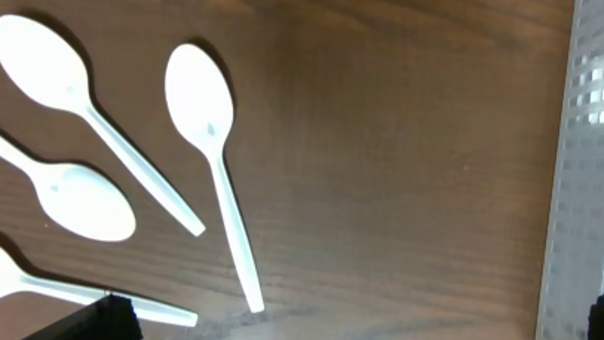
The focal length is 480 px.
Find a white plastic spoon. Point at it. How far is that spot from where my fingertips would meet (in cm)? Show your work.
Where the fingertips would meet: pixel (352, 323), depth ≈ 9.5 cm
White plastic spoon: pixel (198, 91), depth ≈ 29.6 cm
Ahead = object depth − fingertip depth = 29.6 − 9.5 = 20.1 cm
Right of the fingertips ≈ -9.7 cm
Down from the fingertips ≈ -7.2 cm
Distance = √(ahead² + right² + down²) = √(20.1² + (-9.7)² + (-7.2)²) = 23.5 cm
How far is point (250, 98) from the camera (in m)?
0.304
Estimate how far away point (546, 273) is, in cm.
31.3
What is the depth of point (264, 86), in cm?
30.5
